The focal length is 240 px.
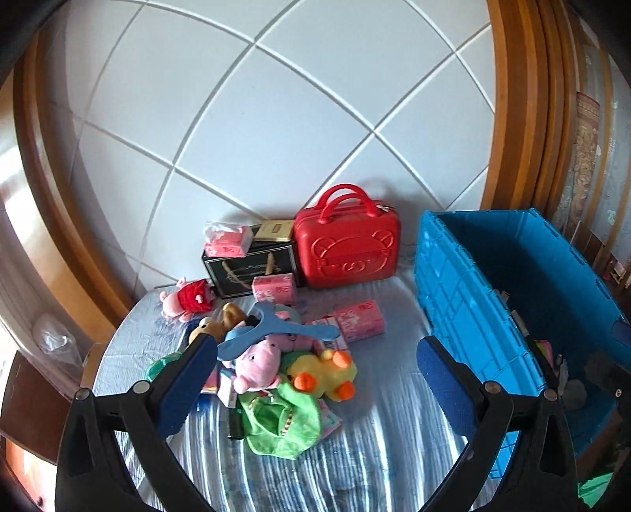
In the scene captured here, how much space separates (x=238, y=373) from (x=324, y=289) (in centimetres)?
40.6

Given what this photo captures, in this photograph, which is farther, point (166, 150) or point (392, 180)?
point (392, 180)

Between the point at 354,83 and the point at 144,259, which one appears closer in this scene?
the point at 354,83

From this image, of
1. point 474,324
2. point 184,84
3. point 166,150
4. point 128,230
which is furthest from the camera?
point 128,230

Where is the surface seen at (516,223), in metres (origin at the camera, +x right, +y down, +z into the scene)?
(0.597, -0.128, 0.521)

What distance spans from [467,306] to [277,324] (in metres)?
0.391

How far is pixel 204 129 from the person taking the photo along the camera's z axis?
1.785 ft

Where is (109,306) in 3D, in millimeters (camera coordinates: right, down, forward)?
(-880, 173, 750)

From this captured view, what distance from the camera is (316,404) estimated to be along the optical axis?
418 mm

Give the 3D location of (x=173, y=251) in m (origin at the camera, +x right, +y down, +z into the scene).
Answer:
(-0.513, -0.054, 0.776)

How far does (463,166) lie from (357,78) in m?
0.488

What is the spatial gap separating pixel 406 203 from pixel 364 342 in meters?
0.493

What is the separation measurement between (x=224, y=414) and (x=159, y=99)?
0.851 metres

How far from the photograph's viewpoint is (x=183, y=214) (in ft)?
2.283

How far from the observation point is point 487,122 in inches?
23.06

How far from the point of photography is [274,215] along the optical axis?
75.4 cm

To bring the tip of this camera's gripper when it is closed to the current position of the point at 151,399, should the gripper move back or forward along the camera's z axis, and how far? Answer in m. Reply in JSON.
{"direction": "back", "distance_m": 0.070}

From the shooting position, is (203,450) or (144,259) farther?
(144,259)

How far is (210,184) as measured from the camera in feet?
2.137

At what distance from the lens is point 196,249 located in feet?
2.589

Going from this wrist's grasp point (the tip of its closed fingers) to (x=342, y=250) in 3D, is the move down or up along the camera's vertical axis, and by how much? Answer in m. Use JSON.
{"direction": "up", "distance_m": 0.078}

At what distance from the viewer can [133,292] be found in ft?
2.806

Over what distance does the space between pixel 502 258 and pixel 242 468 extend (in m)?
0.896

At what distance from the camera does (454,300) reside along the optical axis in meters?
0.404

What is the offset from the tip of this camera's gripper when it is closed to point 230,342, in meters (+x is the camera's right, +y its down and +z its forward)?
(-0.170, 0.120, 0.325)

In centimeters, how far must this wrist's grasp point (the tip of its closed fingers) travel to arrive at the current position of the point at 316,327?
39.7

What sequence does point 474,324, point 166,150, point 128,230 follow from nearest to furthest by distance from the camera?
1. point 474,324
2. point 166,150
3. point 128,230
